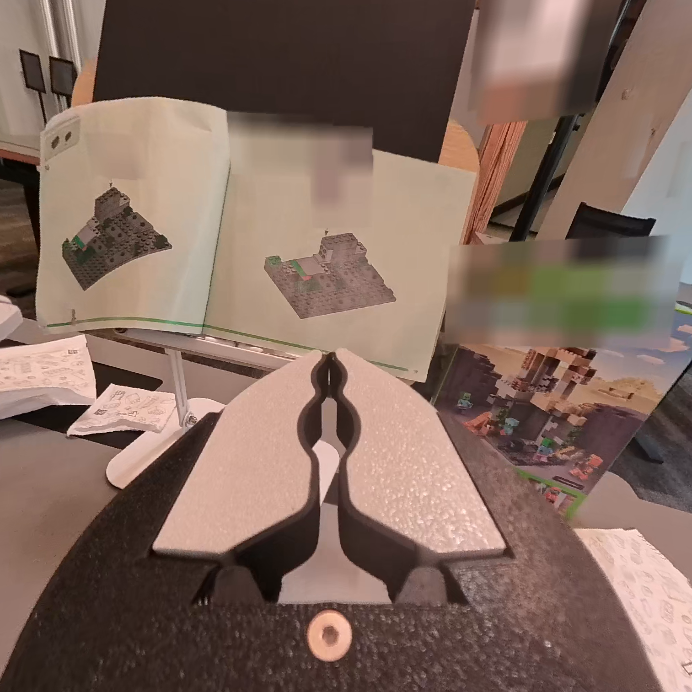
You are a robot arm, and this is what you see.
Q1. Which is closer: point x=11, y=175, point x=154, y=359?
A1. point x=154, y=359

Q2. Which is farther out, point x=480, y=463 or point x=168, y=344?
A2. point x=168, y=344

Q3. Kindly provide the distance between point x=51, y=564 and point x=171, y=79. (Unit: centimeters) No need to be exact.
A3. 41 centimeters

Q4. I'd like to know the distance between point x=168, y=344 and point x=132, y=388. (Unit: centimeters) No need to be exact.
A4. 23 centimeters

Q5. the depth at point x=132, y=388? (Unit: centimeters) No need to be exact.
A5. 48 centimeters

